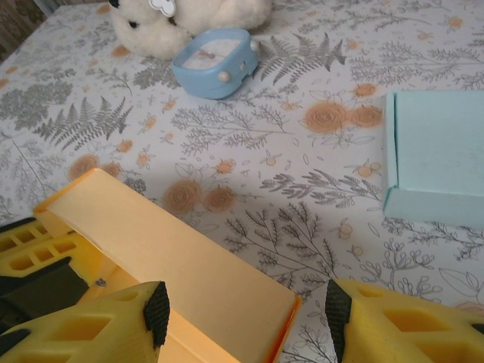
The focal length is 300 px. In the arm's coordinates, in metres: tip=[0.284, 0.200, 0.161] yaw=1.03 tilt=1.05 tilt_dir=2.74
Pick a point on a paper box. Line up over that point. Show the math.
Paper box: pixel (232, 315)
Going straight down, the gripper lands at: (273, 319)
Error right in the image ≈ -0.019 m
Error up in the image ≈ 0.002 m
Image right, in the arm's axes = (cos(yaw), sin(yaw)) = (cos(1.03), sin(1.03)) = (0.515, 0.857)
Image up, in the arm's axes = (-sin(yaw), cos(yaw)) = (-0.857, 0.515)
Move = error right × image right + error up × image up = -0.019 × (0.515, 0.857) + 0.002 × (-0.857, 0.515) = (-0.011, -0.015) m
New position = tip + move = (0.284, 0.200) + (-0.011, -0.015) = (0.273, 0.185) m
Distance to move = √((-0.011)² + (-0.015)²) = 0.019 m
Lined up to begin with (within 0.02 m)? 0.019 < 0.02, so yes
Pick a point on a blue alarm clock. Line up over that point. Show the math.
Blue alarm clock: pixel (212, 66)
Going straight down, the gripper lands at: (273, 319)
Error right in the image ≈ -0.061 m
Error up in the image ≈ 0.284 m
Image right, in the arm's axes = (cos(yaw), sin(yaw)) = (cos(1.03), sin(1.03)) = (0.515, 0.857)
Image up, in the arm's axes = (-sin(yaw), cos(yaw)) = (-0.857, 0.515)
Move = error right × image right + error up × image up = -0.061 × (0.515, 0.857) + 0.284 × (-0.857, 0.515) = (-0.275, 0.094) m
New position = tip + move = (0.284, 0.200) + (-0.275, 0.094) = (0.009, 0.294) m
Distance to move = √((-0.275)² + 0.094²) = 0.291 m
Lined up to begin with (within 0.02 m)? 0.291 ≥ 0.02, so no
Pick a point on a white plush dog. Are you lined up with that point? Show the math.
White plush dog: pixel (145, 30)
Going straight down, the gripper lands at: (273, 319)
Error right in the image ≈ -0.154 m
Error up in the image ≈ 0.372 m
Image right, in the arm's axes = (cos(yaw), sin(yaw)) = (cos(1.03), sin(1.03)) = (0.515, 0.857)
Image up, in the arm's axes = (-sin(yaw), cos(yaw)) = (-0.857, 0.515)
Move = error right × image right + error up × image up = -0.154 × (0.515, 0.857) + 0.372 × (-0.857, 0.515) = (-0.398, 0.060) m
New position = tip + move = (0.284, 0.200) + (-0.398, 0.060) = (-0.114, 0.260) m
Distance to move = √((-0.398)² + 0.060²) = 0.402 m
Lined up (within 0.02 m)? 0.402 ≥ 0.02, so no
